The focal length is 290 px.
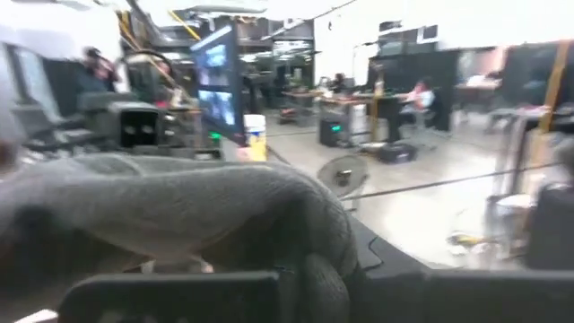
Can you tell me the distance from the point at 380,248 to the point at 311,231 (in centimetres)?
1.9

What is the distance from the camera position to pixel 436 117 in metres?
5.053

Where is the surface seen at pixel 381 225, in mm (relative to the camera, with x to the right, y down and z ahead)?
(917, 589, 2740)

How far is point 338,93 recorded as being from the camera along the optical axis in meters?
5.443

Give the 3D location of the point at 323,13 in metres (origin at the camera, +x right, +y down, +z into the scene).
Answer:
(0.698, -2.677, 5.193)

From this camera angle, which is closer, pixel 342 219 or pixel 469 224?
pixel 342 219

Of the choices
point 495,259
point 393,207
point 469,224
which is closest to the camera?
point 495,259

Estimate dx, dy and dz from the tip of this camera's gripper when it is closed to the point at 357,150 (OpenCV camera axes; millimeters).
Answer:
(1240, -240, 4880)

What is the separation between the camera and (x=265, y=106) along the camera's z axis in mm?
5839

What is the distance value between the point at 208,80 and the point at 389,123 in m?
4.286

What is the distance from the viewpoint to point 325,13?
5.181 metres

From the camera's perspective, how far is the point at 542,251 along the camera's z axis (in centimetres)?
191.5

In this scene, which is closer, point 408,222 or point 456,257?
point 456,257

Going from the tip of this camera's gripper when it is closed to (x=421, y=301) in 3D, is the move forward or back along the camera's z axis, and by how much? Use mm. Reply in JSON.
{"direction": "back", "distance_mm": 67}

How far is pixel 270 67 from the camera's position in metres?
5.590

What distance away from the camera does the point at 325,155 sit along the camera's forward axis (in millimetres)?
4600

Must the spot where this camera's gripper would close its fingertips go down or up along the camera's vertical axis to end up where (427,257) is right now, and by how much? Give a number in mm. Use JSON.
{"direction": "down", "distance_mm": 709}

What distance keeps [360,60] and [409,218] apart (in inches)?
134.08

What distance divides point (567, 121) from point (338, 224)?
2965mm

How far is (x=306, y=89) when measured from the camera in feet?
18.484

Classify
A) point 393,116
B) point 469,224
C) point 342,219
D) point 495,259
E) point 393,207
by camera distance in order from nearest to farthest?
point 342,219, point 495,259, point 469,224, point 393,207, point 393,116

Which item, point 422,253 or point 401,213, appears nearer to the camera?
point 422,253

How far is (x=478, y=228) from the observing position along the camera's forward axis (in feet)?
8.452

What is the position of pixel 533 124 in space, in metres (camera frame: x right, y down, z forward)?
(2.222, -0.348, 2.571)

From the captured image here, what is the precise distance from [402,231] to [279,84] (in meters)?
3.899

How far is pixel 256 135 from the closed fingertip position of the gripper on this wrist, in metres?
0.997

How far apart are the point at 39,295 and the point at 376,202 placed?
3371mm
